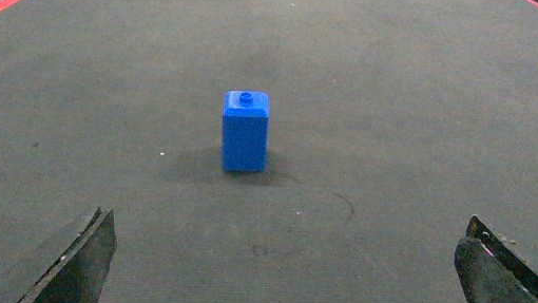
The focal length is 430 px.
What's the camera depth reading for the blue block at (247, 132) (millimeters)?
About 424 mm from the camera.
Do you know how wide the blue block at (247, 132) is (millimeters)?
Close to 45 mm.
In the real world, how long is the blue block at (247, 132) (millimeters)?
I make the blue block at (247, 132) about 84 mm.
